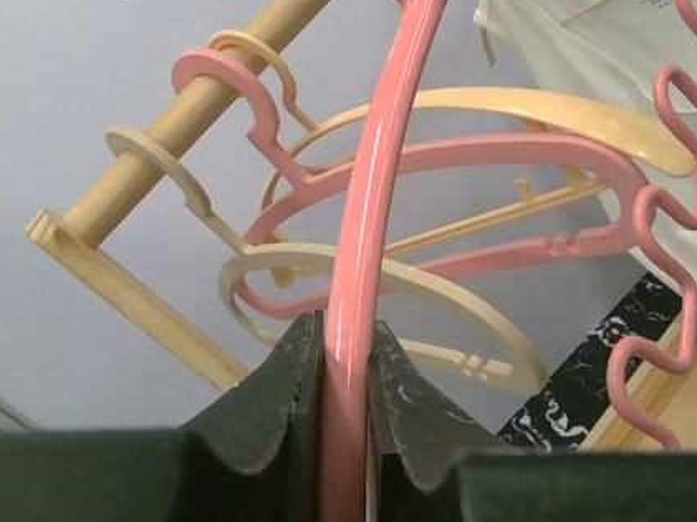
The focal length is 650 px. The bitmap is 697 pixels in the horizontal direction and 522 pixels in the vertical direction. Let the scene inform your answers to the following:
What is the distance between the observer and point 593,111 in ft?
0.994

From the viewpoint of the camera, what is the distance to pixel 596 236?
1.121 ft

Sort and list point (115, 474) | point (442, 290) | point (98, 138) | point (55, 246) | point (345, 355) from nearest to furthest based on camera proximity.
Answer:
point (115, 474), point (345, 355), point (442, 290), point (55, 246), point (98, 138)

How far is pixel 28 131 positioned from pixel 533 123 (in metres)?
0.547

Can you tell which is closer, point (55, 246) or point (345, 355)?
point (345, 355)

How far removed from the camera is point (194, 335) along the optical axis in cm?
41.1

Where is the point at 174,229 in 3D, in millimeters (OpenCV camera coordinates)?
(-192, -35, 716)

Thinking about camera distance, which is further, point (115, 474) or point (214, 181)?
point (214, 181)

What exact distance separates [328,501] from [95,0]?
679mm

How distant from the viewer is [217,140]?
70.5cm

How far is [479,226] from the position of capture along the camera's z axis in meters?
0.405

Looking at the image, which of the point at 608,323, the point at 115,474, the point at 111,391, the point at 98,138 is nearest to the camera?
the point at 115,474

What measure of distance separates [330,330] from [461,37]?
692 mm

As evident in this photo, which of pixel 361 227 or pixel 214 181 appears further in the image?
pixel 214 181

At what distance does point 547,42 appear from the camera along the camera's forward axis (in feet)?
1.939

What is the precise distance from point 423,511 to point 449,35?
29.48 inches

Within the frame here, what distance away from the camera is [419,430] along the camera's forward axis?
0.269 ft

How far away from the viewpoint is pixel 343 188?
41.6 cm

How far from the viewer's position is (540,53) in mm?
601

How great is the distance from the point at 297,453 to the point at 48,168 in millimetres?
682

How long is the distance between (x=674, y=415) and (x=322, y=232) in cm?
42.8

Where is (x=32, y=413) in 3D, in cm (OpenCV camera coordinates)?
(-35.4, 17.0, 72.6)

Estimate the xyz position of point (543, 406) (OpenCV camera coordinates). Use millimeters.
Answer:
(255, 189, 839)
